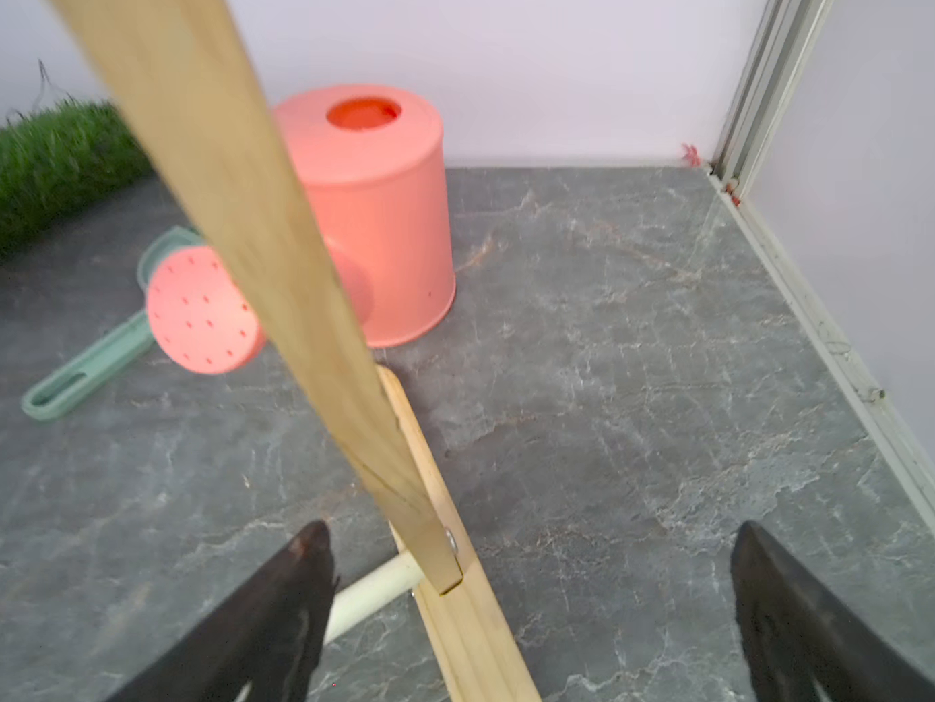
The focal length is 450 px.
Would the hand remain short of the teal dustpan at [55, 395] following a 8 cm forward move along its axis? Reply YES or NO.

YES

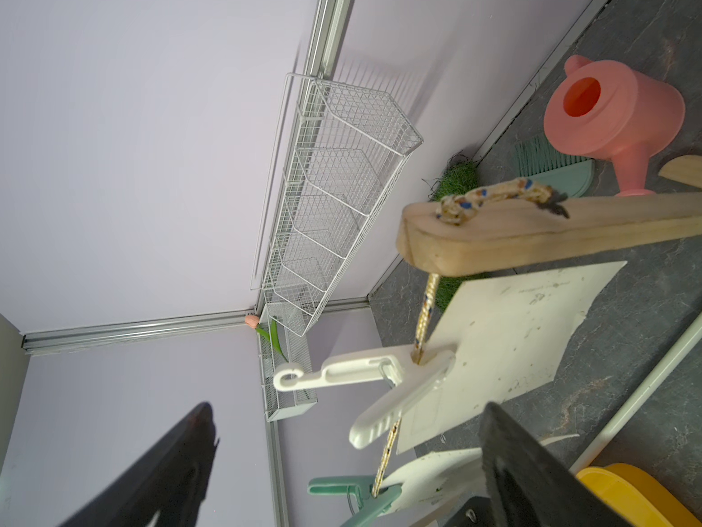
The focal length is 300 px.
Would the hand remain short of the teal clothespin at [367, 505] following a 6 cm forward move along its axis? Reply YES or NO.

NO

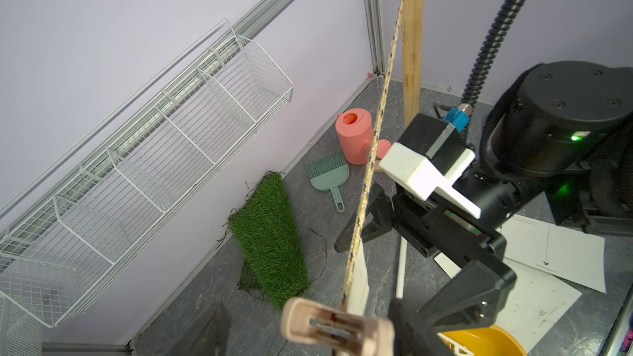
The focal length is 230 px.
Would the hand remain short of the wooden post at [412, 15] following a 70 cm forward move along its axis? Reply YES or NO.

NO

